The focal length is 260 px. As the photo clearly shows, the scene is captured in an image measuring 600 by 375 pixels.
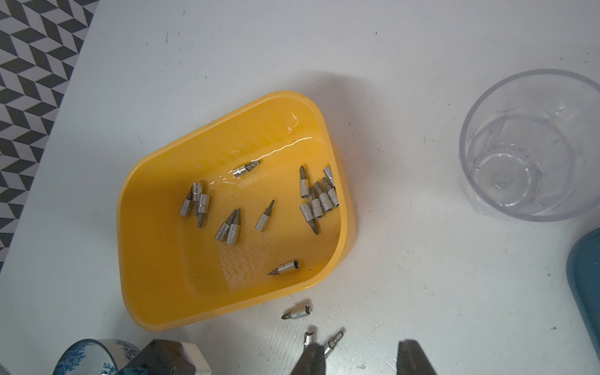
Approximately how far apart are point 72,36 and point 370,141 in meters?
0.573

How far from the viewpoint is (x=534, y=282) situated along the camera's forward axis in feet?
0.611

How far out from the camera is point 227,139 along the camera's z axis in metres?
0.286

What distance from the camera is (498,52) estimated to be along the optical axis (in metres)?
0.228

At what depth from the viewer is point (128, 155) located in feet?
1.373

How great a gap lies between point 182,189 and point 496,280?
347 mm

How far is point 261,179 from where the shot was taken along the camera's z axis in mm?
308

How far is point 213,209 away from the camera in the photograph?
328 mm

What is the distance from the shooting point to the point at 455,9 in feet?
0.828

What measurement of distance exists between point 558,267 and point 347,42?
28.5cm

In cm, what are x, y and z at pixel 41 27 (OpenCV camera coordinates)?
(-41.9, -24.3, 50.6)

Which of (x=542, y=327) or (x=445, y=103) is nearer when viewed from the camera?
(x=542, y=327)

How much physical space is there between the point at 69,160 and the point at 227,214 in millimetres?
330

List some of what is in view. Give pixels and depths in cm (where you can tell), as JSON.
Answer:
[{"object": "clear plastic cup", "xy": [545, 143]}, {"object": "yellow storage box", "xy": [153, 282], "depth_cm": 30.2}]

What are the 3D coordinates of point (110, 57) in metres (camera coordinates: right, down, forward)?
(-0.301, -0.195, 0.478)

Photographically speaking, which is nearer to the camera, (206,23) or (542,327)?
(542,327)

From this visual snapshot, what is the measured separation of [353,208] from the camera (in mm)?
259

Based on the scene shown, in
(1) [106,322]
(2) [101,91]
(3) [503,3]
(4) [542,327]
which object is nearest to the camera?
(4) [542,327]
